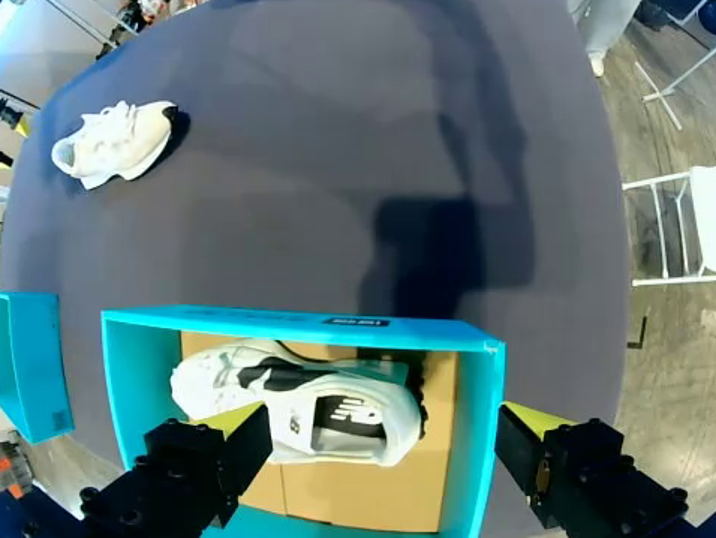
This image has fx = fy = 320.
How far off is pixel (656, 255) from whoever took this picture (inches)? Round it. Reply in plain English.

Depth: 37 inches.

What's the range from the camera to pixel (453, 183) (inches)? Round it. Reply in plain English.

About 14 inches from the camera.

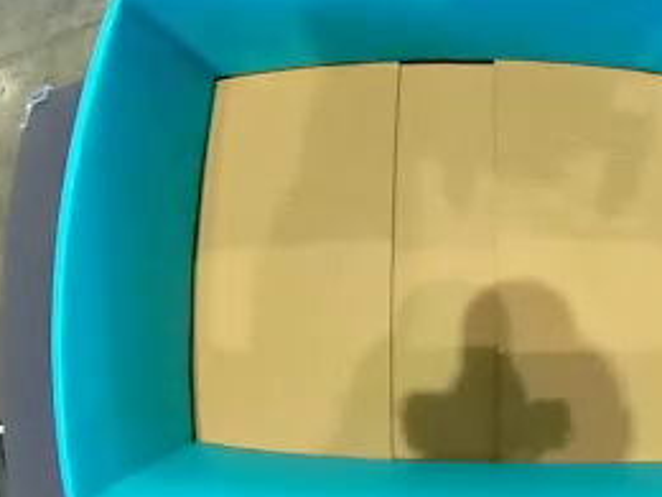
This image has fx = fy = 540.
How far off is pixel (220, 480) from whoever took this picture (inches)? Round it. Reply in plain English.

Depth: 11 inches.

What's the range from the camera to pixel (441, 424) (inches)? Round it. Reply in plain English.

About 12 inches from the camera.

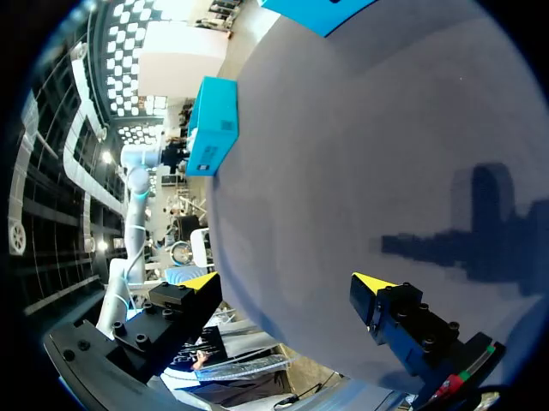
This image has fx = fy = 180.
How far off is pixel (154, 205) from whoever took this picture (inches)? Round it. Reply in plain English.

Depth: 240 inches.

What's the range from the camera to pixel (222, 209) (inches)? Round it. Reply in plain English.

About 28 inches from the camera.

